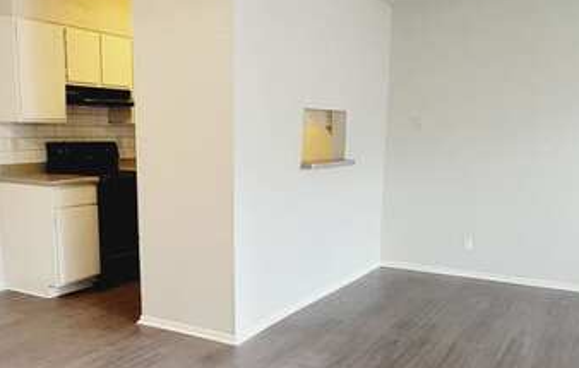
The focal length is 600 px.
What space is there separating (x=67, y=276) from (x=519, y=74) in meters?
4.06

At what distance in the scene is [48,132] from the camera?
5.18m

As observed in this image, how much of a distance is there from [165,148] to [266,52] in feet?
2.83

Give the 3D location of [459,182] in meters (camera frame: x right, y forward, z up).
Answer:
(1.56, 5.55, 0.00)

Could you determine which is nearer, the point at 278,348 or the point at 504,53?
the point at 278,348

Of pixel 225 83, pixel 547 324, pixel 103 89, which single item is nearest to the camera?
pixel 225 83

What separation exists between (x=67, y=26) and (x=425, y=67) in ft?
10.1

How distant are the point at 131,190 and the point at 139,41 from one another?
5.30 feet

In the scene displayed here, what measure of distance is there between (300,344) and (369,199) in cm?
222

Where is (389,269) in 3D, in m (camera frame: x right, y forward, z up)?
(0.98, 5.80, -0.84)

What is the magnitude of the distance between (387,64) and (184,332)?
10.7ft

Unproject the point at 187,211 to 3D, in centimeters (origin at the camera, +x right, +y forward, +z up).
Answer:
(-64, 375, -18)

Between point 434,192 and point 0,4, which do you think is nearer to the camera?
point 0,4

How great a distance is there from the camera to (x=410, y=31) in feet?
18.6

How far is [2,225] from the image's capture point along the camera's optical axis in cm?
476

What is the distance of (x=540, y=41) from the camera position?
16.9 feet

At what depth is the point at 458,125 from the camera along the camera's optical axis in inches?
217

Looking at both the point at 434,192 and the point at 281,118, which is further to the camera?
the point at 434,192

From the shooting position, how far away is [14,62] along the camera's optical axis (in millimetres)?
4532

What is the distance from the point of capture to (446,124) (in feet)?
18.3

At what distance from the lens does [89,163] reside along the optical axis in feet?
16.9

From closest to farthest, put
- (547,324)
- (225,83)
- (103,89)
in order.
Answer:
(225,83) < (547,324) < (103,89)

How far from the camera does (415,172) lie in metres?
5.75
